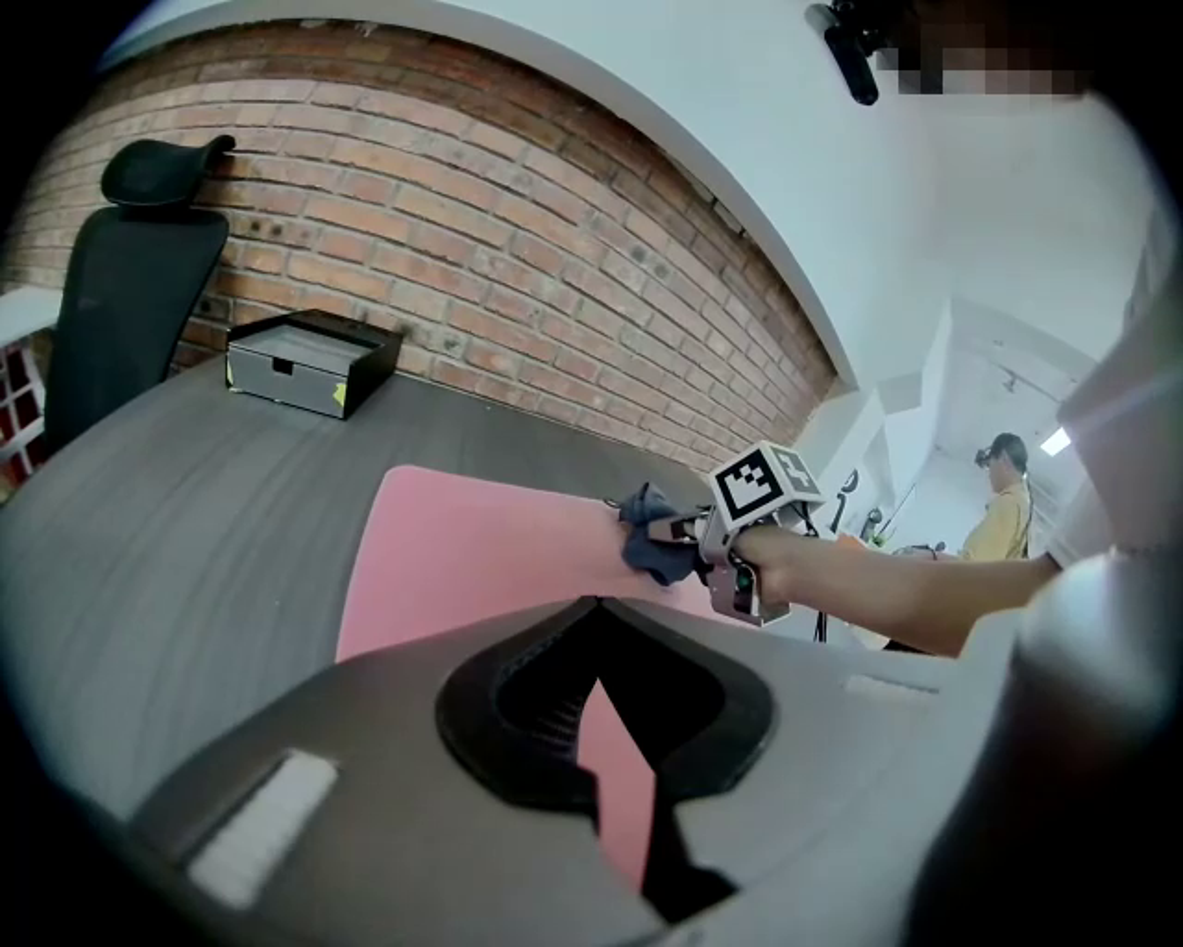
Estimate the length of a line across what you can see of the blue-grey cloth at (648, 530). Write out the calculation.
Actual size ≈ 12.4 cm
Opposite edges: (630, 496), (675, 581)
Size in pixels = √((675 - 630)² + (581 - 496)²) = 96 px
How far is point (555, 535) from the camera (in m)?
0.32
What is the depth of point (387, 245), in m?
0.36
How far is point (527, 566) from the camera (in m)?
0.26
